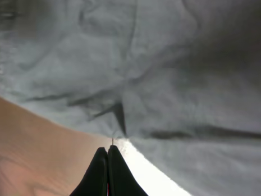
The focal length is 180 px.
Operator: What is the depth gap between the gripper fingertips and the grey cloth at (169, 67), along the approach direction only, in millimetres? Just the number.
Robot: 87
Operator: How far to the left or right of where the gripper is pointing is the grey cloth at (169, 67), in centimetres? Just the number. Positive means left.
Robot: -5.7
